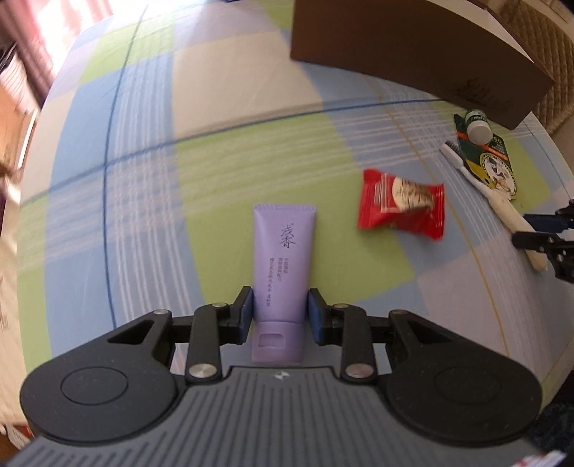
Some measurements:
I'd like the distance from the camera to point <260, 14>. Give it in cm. 32.3 centimetres.
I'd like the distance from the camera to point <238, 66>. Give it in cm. 26.3 centimetres.
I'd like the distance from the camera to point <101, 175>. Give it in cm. 20.3 centimetres.
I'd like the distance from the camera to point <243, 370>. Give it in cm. 6.1 centimetres.
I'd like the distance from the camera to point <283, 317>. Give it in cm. 14.1 centimetres.
